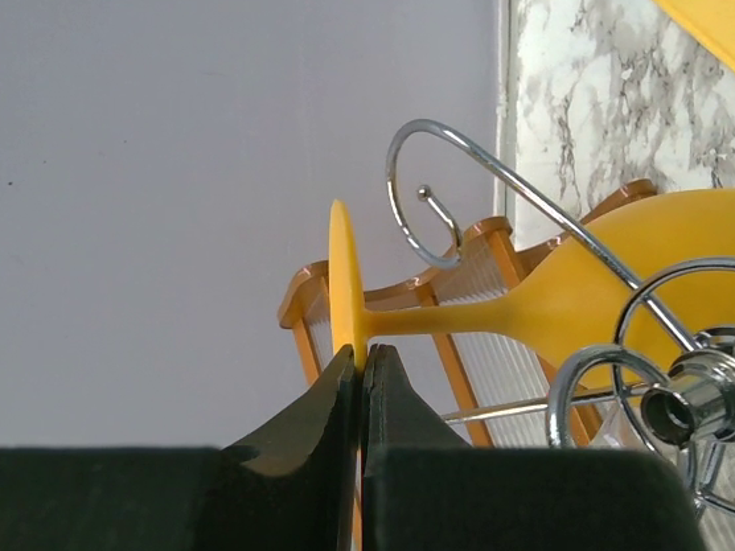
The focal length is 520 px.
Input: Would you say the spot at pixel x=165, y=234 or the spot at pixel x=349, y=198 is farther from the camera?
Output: Looks like the spot at pixel x=349, y=198.
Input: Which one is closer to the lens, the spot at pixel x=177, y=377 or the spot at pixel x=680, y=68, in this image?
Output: Going with the spot at pixel x=680, y=68.
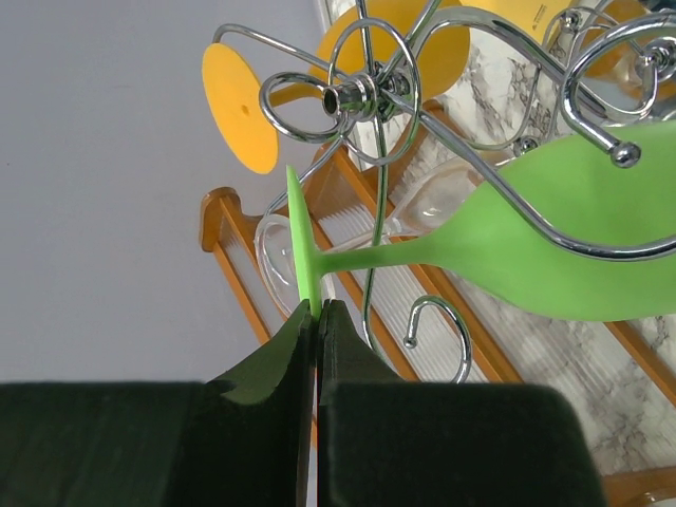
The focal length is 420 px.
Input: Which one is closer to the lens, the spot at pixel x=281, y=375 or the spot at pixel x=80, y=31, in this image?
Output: Going with the spot at pixel x=281, y=375.
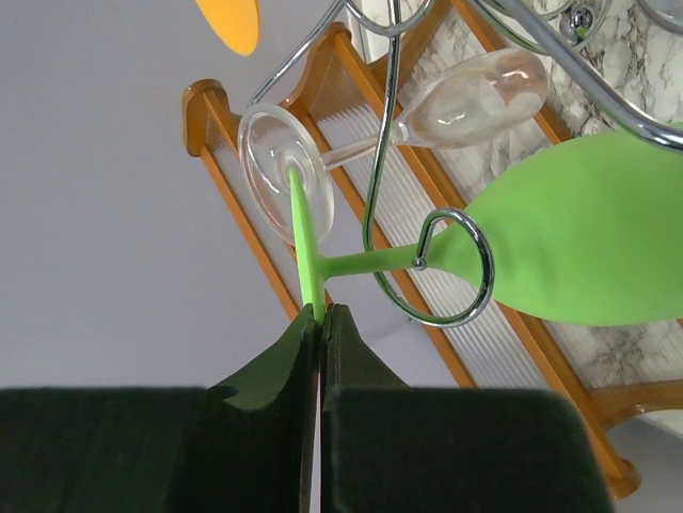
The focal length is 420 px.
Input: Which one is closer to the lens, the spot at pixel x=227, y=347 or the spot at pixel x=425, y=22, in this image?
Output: Going with the spot at pixel x=425, y=22.
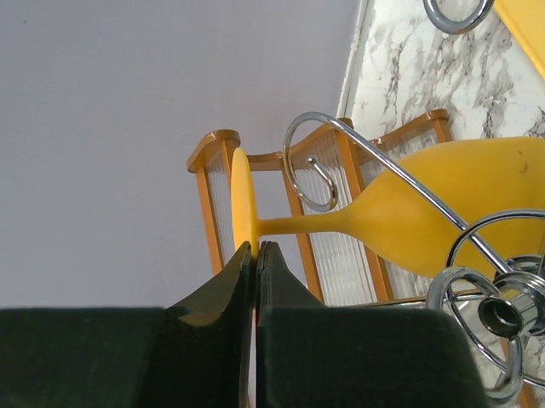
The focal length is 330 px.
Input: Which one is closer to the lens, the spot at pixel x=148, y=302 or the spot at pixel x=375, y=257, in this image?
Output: Going with the spot at pixel x=375, y=257.
